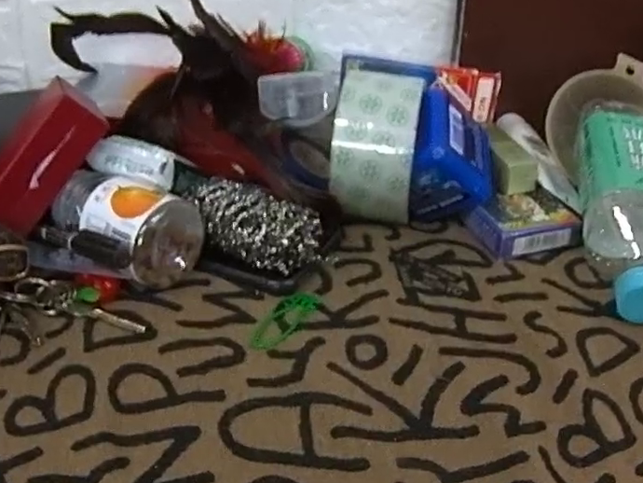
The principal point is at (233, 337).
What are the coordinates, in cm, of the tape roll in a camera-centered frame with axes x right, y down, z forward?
[6.4, -10.8, 35.4]

